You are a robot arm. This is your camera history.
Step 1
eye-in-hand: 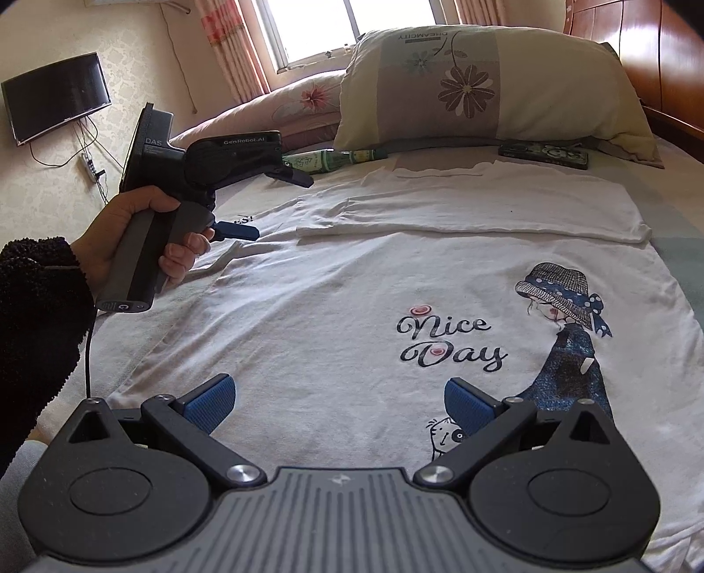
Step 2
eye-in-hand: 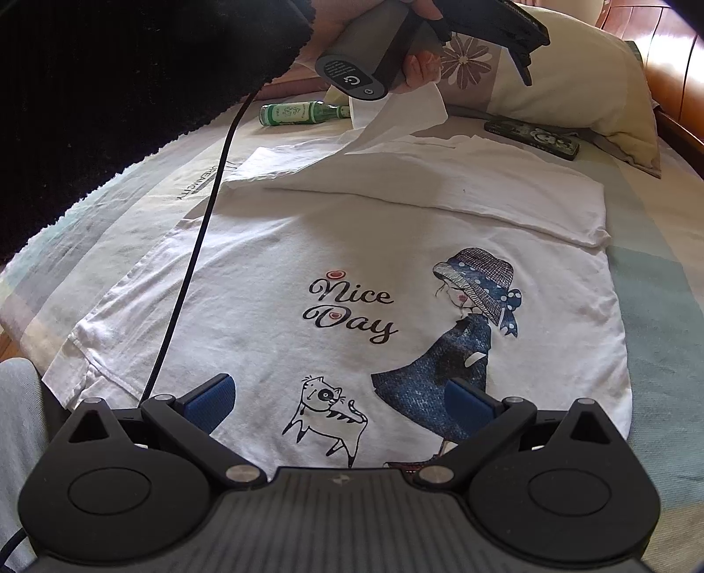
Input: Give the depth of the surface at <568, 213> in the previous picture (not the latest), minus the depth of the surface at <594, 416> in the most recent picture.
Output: 20.7 cm.
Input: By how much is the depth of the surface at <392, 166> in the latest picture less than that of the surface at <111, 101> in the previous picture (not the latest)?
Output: 101.3 cm.
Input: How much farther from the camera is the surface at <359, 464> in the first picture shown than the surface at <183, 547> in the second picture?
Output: 12.0 cm.
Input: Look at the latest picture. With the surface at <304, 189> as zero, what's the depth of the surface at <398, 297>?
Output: About -12.8 cm.
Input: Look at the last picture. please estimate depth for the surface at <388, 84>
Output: About 14.7 cm.
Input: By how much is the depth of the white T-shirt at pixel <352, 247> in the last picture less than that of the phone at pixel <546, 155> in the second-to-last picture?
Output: 14.0 cm.
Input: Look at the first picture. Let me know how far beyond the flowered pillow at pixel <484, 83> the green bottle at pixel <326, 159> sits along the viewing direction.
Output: About 15.1 cm.
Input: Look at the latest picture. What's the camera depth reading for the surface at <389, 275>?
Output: About 24.7 cm.
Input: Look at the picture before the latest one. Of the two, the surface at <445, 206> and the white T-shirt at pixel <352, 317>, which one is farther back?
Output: The surface at <445, 206>.
